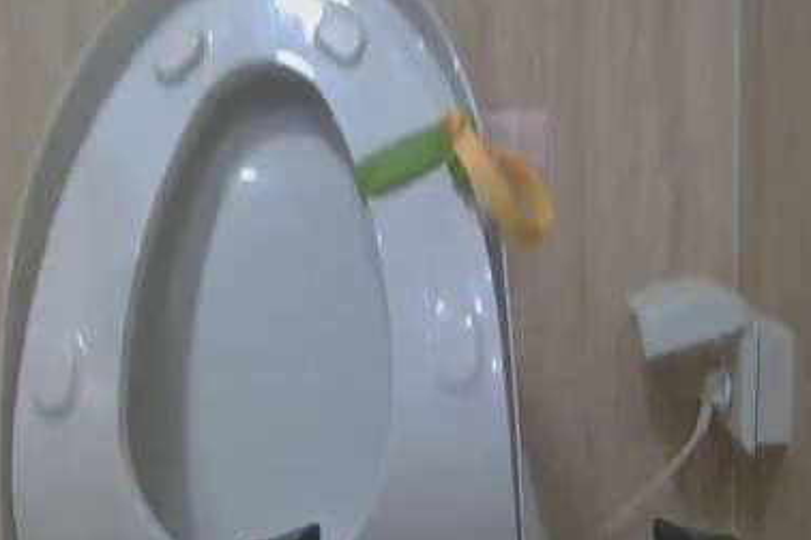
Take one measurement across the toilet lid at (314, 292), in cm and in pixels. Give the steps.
True span ≈ 38.1 cm
Endpoints: (6, 315), (501, 279)
Span in pixels = √((501 − 6)² + (315 − 279)²) = 496 px
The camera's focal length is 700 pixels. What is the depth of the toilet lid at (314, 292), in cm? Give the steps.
Depth = focal length × true span ÷ span in pixels = 700 × 38.1 ÷ 496 = 53.8 cm
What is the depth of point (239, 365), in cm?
58.3
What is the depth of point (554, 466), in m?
0.879
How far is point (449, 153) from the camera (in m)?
0.521
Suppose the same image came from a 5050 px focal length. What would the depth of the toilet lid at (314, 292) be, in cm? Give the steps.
Depth = focal length × true span ÷ span in pixels = 5050 × 38.1 ÷ 496 = 387.9 cm
